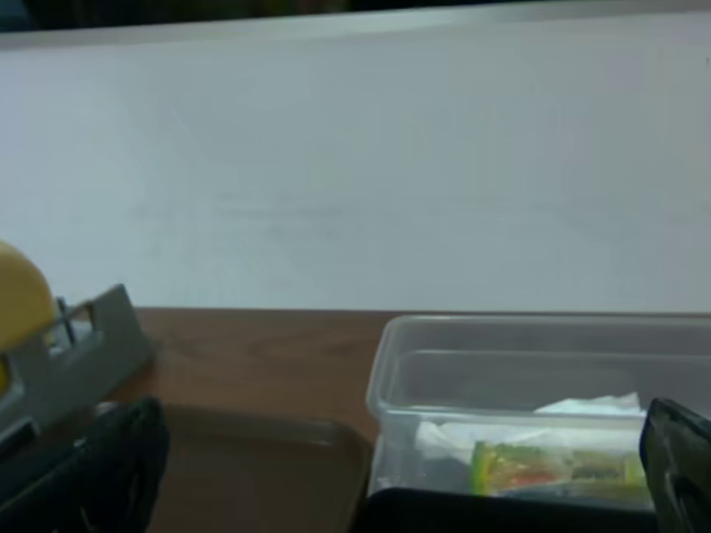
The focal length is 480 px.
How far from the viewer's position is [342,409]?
1.566ft

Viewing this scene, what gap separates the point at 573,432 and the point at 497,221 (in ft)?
1.019

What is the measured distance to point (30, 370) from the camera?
450 millimetres

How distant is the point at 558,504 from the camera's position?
0.980 ft

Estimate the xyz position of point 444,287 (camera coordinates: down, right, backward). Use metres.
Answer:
(0.028, 0.122, -0.646)

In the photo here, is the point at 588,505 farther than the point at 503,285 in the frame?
No

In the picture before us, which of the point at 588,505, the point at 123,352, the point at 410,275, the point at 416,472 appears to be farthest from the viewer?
the point at 410,275

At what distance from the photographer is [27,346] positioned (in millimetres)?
446

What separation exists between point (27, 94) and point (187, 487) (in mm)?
562

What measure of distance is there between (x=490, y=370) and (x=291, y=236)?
34.3cm

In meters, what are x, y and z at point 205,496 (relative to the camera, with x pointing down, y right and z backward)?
(0.178, -0.115, -0.383)

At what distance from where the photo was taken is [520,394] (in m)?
0.423

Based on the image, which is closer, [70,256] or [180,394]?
[180,394]

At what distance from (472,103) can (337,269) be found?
0.277 metres

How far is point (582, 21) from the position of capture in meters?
0.507

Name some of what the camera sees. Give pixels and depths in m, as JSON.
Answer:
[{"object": "pale wall", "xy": [402, 164], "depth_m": 0.598}]

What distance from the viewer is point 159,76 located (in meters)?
0.618

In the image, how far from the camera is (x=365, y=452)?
1.309 feet
